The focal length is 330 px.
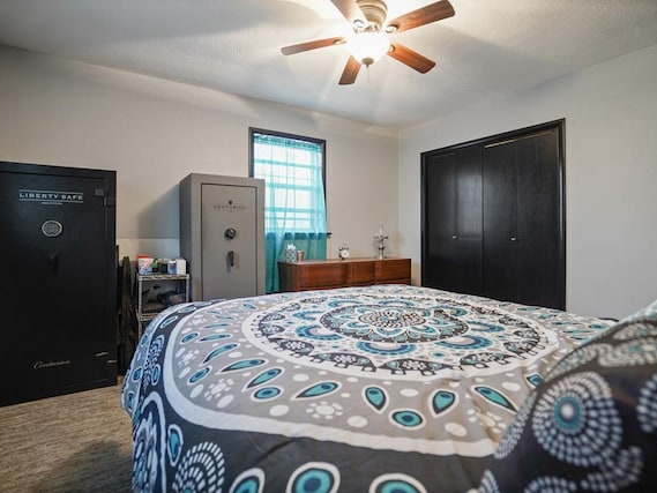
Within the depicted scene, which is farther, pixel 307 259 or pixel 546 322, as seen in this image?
pixel 307 259

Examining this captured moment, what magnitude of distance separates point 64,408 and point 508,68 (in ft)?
14.5

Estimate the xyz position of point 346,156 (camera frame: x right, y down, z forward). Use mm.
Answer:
(248, -1204, 4454)

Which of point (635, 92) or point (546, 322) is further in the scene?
point (635, 92)

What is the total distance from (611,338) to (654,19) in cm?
323

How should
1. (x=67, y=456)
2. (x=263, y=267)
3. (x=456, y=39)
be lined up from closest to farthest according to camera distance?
(x=67, y=456), (x=456, y=39), (x=263, y=267)

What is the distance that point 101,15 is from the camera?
2.30 meters

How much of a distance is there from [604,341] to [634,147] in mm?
3351

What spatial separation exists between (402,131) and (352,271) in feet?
7.64

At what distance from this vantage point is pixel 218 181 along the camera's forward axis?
299cm

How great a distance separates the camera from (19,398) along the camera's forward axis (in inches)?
90.1

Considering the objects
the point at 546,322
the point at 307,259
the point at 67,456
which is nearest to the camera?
the point at 546,322

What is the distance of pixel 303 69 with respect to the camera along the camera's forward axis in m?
3.04

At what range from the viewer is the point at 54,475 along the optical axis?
158 centimetres

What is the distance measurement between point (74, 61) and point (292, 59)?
190cm

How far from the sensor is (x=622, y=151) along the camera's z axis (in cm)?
282

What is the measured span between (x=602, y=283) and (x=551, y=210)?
0.80 metres

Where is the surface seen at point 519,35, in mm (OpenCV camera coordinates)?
(1441, -1597, 2504)

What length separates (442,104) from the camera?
12.7 ft

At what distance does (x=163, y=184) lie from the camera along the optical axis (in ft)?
10.8

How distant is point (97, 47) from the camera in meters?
2.71

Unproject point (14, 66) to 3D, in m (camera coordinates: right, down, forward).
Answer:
(-2.52, -1.45, 2.71)
